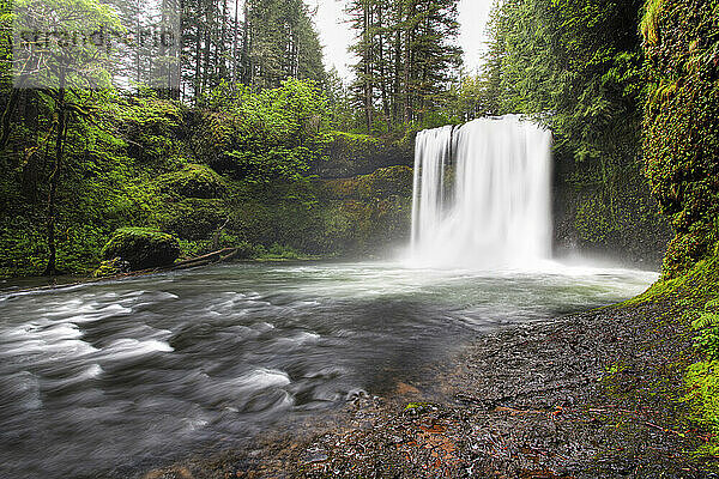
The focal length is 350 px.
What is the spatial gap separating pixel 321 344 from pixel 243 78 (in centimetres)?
2885

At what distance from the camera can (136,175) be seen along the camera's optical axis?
14008 millimetres

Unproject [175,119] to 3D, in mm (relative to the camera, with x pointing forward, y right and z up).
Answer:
(15898, -8240, 5395)

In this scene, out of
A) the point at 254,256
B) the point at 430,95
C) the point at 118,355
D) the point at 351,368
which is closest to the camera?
the point at 351,368

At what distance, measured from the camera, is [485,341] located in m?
3.66

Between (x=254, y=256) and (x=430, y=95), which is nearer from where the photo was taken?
(x=254, y=256)

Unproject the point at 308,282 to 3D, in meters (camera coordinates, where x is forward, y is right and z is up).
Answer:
(9.02, -1.29, -1.08)

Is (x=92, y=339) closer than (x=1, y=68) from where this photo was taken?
Yes

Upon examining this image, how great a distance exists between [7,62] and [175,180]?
6.54 meters

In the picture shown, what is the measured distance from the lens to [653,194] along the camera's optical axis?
14.4 feet

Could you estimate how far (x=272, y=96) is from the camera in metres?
16.8

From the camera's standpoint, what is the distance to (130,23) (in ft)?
101

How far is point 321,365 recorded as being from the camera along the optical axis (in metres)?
3.25

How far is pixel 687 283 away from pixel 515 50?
10.5 m

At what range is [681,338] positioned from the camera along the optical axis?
2588 mm

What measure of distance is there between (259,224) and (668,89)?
14.4 m

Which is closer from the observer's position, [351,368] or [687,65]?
[351,368]

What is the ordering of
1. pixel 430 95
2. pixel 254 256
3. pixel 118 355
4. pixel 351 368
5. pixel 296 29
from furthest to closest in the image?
pixel 296 29, pixel 430 95, pixel 254 256, pixel 118 355, pixel 351 368

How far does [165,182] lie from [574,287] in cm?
1431

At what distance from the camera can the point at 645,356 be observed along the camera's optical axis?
8.24 ft

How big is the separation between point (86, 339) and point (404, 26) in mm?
21073

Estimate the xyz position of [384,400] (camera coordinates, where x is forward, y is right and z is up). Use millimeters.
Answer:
(2412, 167, -1095)

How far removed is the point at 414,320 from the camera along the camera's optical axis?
4.79 metres
